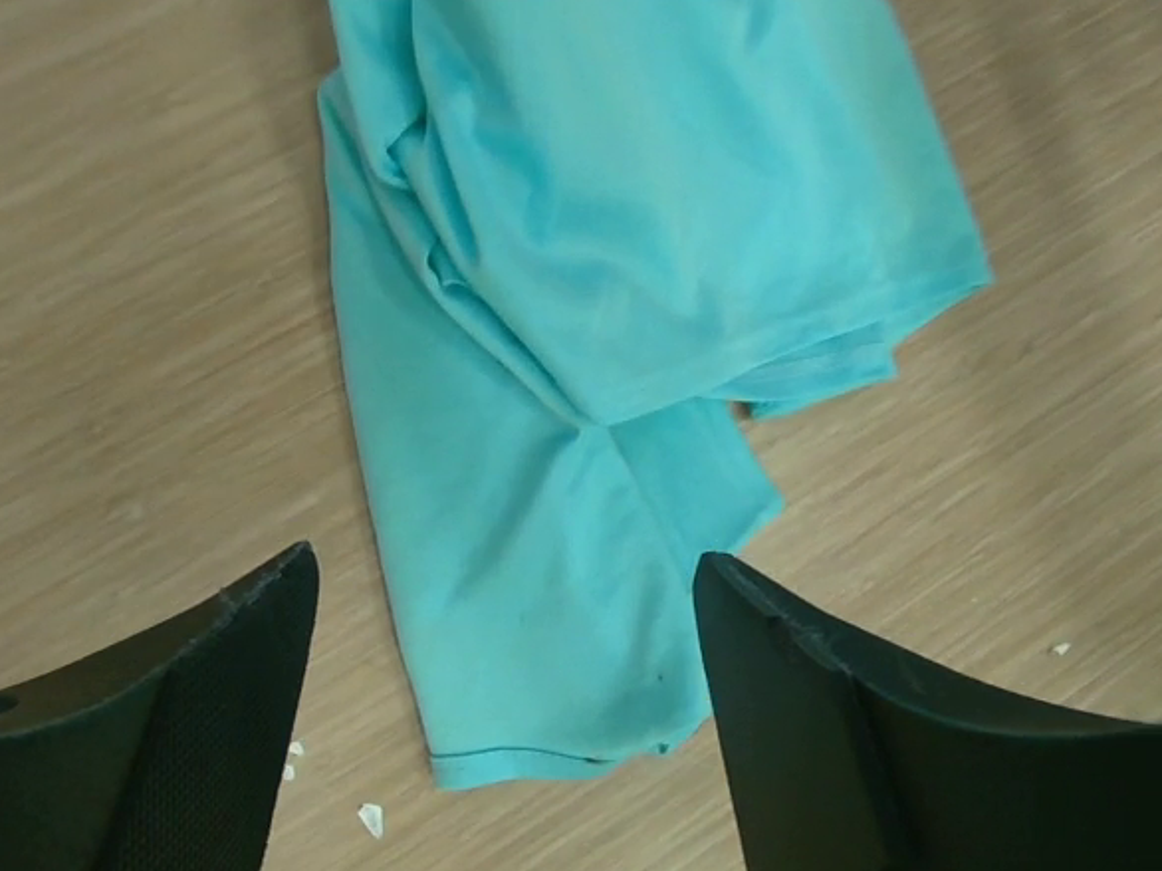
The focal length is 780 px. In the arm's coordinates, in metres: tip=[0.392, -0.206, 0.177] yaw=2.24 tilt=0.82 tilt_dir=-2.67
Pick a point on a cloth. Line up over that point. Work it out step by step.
Cloth: pixel (627, 209)
Going straight down, the gripper lands at: (433, 487)
Error right in the image ≈ 0.066 m
Error up in the image ≈ 0.098 m
Image right, in the arm's axes = (cos(yaw), sin(yaw)) = (cos(2.24), sin(2.24)) = (-0.620, 0.784)
Image up, in the arm's axes = (-sin(yaw), cos(yaw)) = (-0.784, -0.620)
Move = error right · image right + error up · image up = 0.066 · (-0.620, 0.784) + 0.098 · (-0.784, -0.620) = (-0.118, -0.009) m
Goal = tip + move = (0.392, -0.206) + (-0.118, -0.009) = (0.274, -0.215) m
Length of the move = √((-0.118)² + (-0.009)²) = 0.118 m
Lined up already (within 0.02 m)? 0.118 ≥ 0.02, so no
